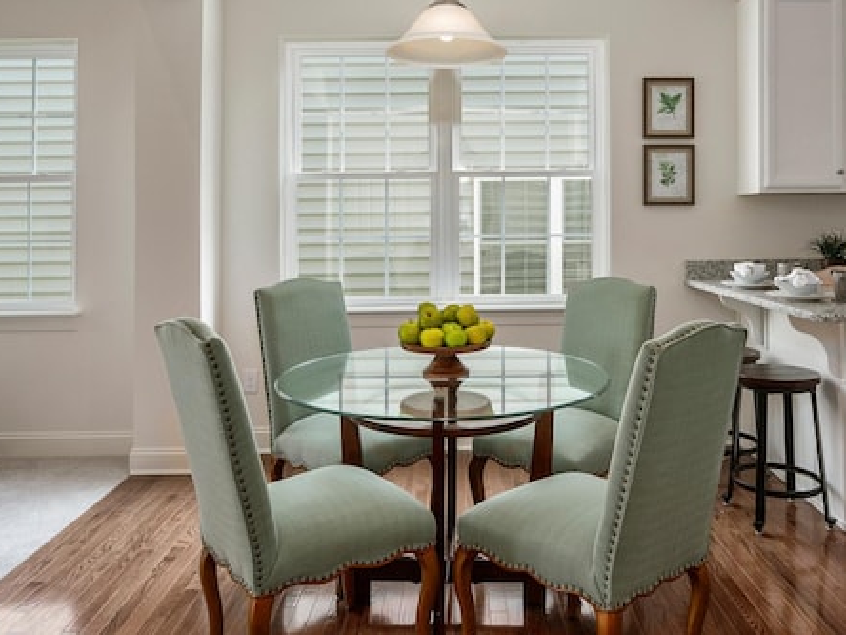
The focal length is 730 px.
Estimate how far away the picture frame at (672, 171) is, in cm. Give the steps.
Endpoints: (669, 144), (669, 205)
True size: about 33.6 cm
Size in pixels = 205 - 144 = 61 px
Distance from the camera = focal length * true size / size in pixels = 730 * 33.6 / 61 = 402.1 cm
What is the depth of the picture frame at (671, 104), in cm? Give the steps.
Endpoints: (668, 77), (668, 138)
True size: about 33.6 cm
Size in pixels = 138 - 77 = 61 px
Distance from the camera = focal length * true size / size in pixels = 730 * 33.6 / 61 = 402.1 cm
